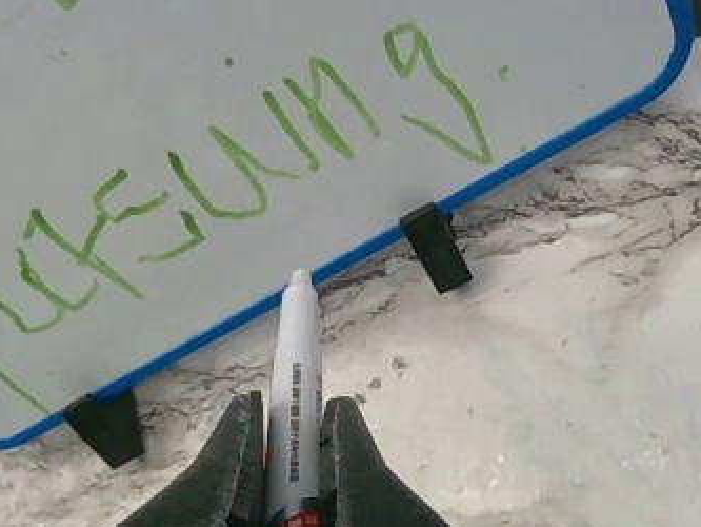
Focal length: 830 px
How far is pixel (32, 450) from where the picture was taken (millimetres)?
339 millimetres
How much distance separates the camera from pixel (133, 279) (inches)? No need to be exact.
11 inches
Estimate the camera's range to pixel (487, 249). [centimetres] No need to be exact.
29 centimetres
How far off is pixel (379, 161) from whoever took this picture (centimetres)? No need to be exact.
26 centimetres
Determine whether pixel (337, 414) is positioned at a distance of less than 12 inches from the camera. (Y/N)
Y
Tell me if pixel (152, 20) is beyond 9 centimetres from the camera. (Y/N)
Y
